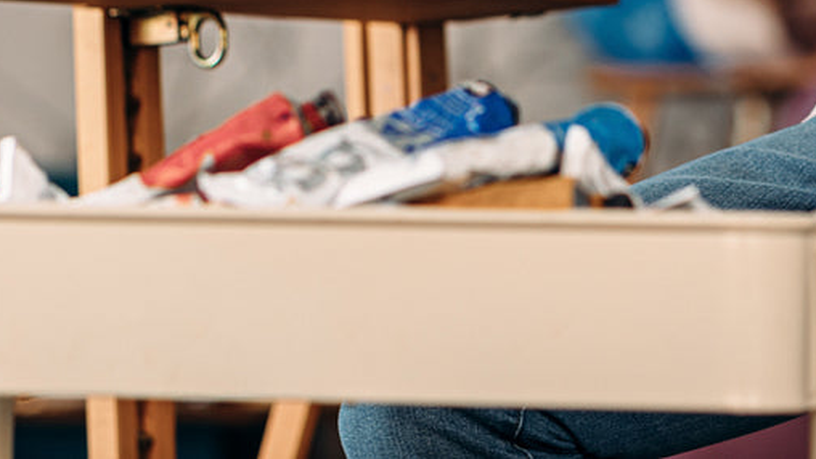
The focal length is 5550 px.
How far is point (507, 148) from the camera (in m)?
2.79
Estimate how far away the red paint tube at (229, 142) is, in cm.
280.8
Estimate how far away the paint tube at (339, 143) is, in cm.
277.8
